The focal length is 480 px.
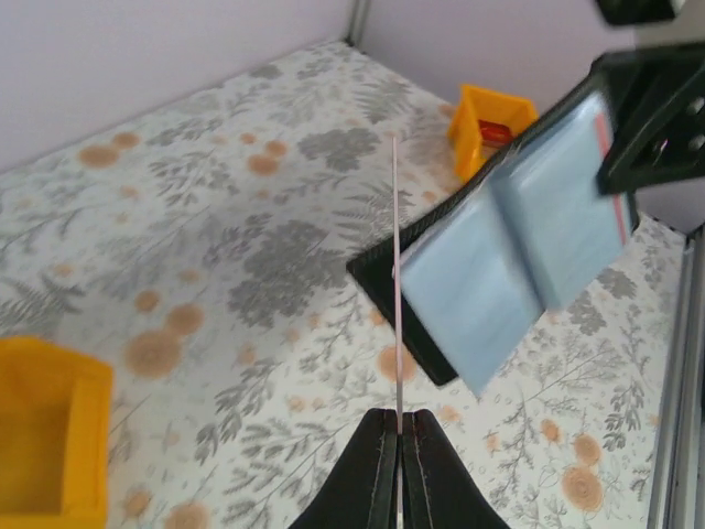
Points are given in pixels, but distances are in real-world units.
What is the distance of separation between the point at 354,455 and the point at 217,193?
52.4 cm

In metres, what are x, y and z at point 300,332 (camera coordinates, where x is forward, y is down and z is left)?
(0.465, 0.065, 0.049)

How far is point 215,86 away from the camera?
69.5 centimetres

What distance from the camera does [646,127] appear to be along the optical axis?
0.746 feet

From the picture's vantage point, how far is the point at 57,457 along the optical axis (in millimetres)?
357

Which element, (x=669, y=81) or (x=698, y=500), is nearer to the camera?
(x=669, y=81)

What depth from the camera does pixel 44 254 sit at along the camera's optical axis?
46.3cm

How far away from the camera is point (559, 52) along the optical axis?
2.440 ft

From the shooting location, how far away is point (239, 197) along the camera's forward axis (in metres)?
0.56

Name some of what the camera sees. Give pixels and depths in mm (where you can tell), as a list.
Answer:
- red card (394, 277)
- card holder (511, 259): 233 mm
- table cover (198, 254): 499 mm

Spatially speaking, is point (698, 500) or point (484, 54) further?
point (484, 54)

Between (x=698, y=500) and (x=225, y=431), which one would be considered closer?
(x=225, y=431)

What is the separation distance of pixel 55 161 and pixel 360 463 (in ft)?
1.92

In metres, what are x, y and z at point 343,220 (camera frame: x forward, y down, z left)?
(0.574, -0.052, 0.010)

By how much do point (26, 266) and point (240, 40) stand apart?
424 mm

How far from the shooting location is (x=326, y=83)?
0.77 m

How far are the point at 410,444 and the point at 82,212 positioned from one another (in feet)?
1.70

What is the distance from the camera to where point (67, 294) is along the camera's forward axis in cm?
44.1
